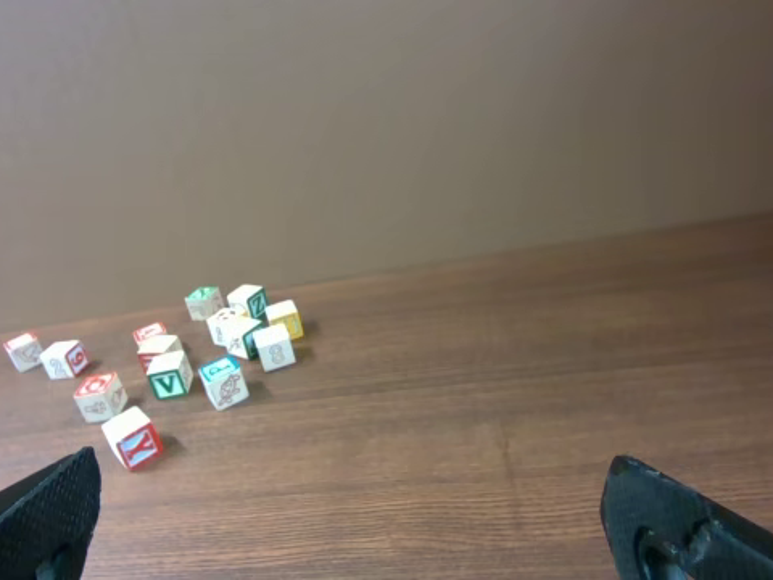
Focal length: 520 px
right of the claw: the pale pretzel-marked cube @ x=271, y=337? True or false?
false
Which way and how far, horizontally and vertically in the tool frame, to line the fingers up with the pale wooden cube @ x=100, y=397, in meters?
0.22 m to the left; 0.20 m down
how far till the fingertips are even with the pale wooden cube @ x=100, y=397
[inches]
around 12 in
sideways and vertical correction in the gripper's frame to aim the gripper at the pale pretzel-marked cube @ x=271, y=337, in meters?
0.07 m to the left; 0.17 m down
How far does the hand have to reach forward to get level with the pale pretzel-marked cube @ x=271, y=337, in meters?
around 0.34 m
